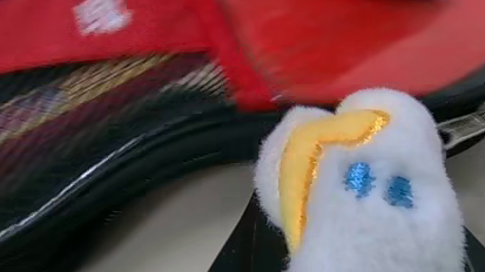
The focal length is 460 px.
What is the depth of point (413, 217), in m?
0.061
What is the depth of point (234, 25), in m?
0.154
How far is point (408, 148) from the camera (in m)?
0.068
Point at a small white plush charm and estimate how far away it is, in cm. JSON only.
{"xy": [363, 211], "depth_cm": 6.2}
